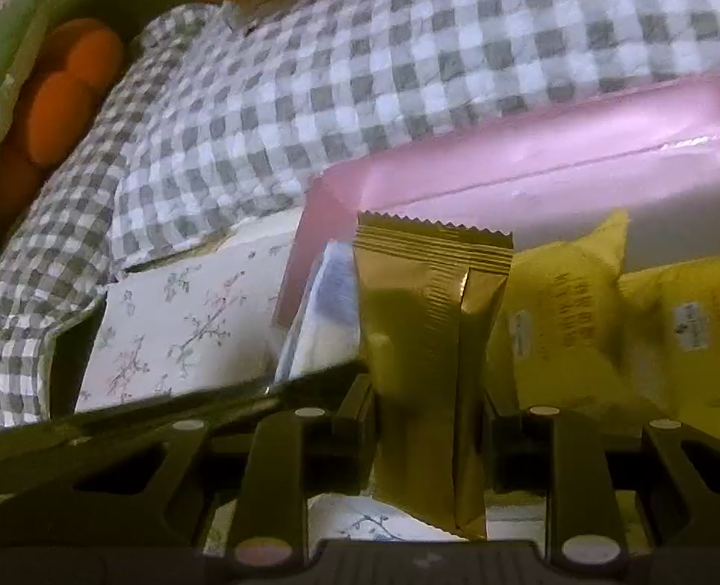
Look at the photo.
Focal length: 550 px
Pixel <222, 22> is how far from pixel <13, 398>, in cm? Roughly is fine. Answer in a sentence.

Going straight from pixel <13, 398> to pixel <222, 22> covers 42 cm.

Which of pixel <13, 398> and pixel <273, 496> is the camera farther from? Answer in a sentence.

Between pixel <13, 398> and pixel <273, 496>, the more distant from the lens is pixel <13, 398>.

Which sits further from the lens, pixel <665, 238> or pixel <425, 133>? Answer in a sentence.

Of the two, pixel <425, 133> and pixel <665, 238>, the farther is pixel <425, 133>.

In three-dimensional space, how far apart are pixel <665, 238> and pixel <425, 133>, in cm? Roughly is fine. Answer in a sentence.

Pixel <425, 133> lies at a distance from pixel <665, 238> of about 16 cm.

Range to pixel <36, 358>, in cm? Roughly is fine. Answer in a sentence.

Looking through the camera, pixel <36, 358> is about 39 cm away.

